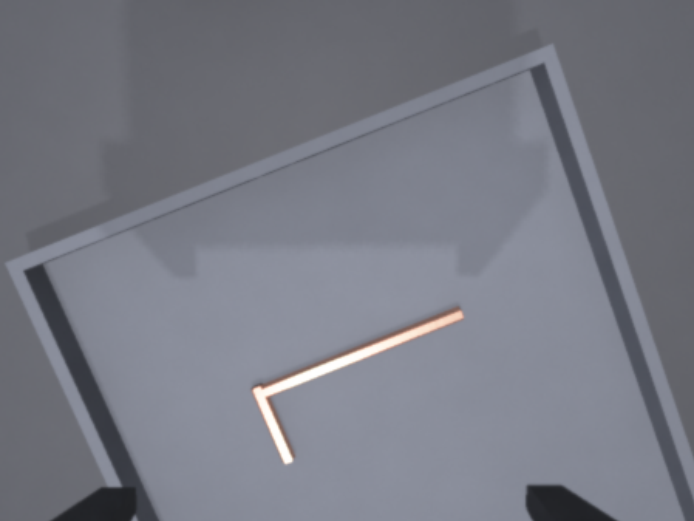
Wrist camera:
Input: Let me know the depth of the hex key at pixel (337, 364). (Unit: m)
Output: about 0.190 m
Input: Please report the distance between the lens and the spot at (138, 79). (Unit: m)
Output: about 0.184 m
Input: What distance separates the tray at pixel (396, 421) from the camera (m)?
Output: about 0.196 m
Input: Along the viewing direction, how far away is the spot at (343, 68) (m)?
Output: about 0.185 m
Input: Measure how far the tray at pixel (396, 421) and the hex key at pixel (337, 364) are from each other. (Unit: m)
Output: about 0.026 m
